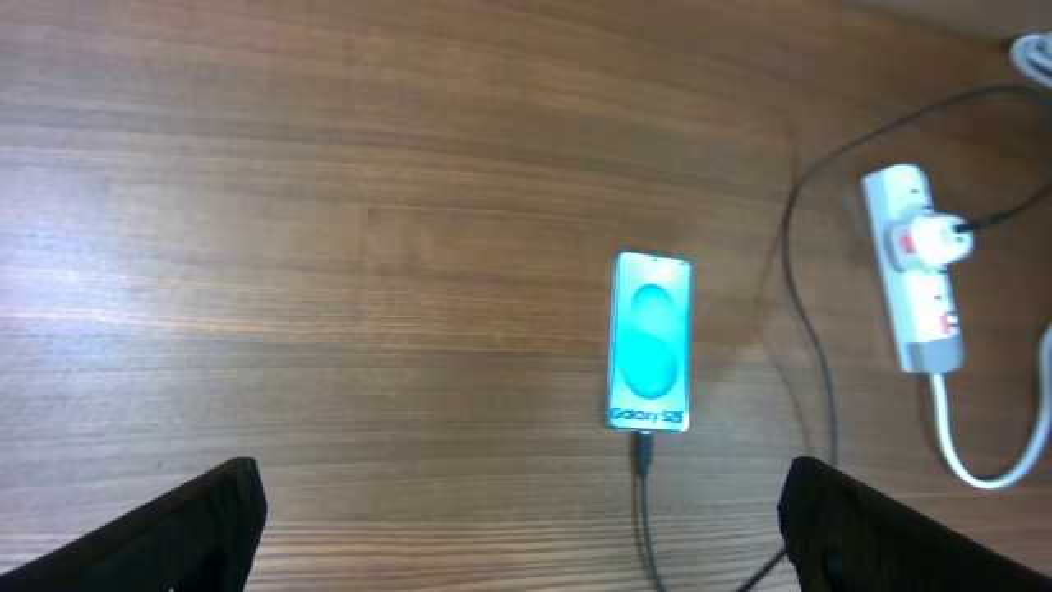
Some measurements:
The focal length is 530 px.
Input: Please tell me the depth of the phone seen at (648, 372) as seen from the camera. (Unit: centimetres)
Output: 43.5
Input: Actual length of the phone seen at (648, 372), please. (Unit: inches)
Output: 5.6
